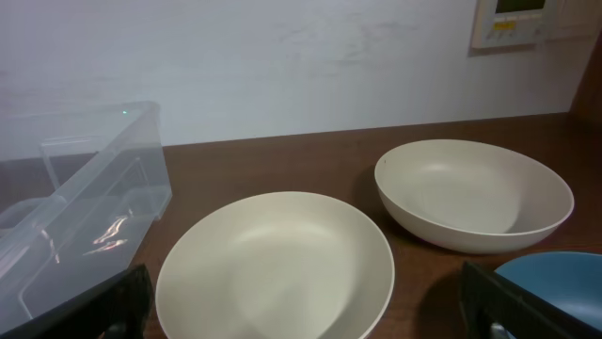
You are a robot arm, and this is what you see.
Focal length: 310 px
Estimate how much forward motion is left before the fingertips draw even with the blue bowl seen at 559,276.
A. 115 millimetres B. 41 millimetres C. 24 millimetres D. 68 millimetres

A

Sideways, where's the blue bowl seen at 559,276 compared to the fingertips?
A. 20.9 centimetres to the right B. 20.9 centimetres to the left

A

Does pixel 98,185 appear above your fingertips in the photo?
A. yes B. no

A

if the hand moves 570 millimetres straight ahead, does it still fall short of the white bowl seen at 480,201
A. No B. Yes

A

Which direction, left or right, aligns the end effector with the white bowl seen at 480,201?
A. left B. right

B

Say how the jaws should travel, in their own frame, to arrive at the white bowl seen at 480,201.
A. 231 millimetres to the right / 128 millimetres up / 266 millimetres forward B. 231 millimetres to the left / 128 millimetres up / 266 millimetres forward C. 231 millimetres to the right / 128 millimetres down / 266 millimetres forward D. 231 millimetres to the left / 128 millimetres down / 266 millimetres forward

C

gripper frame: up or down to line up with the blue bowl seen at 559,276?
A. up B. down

B

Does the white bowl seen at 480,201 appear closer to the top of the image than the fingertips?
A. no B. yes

B

